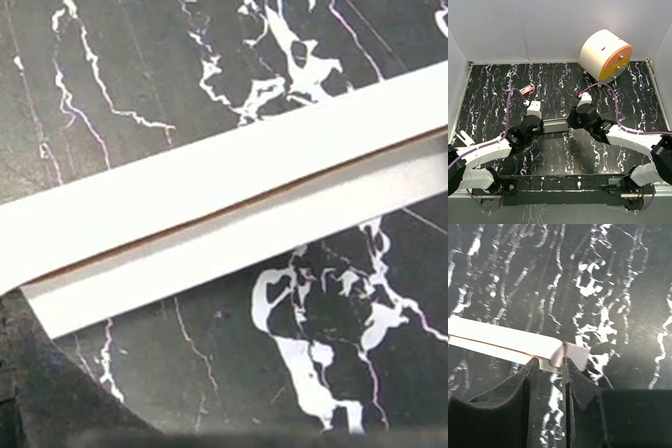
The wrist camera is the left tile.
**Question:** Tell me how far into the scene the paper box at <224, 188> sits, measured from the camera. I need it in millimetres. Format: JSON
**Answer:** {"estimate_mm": 158}

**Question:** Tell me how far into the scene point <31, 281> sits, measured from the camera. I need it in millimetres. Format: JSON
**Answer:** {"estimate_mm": 137}

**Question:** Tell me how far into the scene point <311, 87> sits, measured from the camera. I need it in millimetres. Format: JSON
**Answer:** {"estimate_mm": 278}

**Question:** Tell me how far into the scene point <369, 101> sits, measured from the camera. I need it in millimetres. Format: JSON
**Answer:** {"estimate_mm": 179}

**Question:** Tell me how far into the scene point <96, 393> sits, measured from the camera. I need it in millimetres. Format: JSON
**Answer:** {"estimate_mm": 90}

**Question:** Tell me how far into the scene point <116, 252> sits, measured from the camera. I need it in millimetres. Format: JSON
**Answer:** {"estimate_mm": 148}

